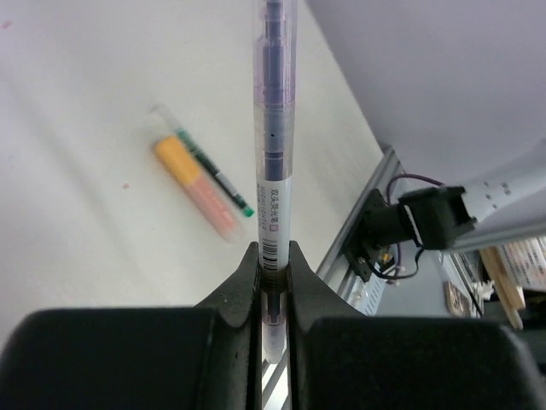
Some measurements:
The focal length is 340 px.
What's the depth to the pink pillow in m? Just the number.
not in this picture
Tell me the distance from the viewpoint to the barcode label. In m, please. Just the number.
0.095
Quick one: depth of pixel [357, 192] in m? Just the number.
0.588
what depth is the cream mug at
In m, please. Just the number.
cream mug not visible
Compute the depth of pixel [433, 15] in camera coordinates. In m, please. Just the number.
0.627
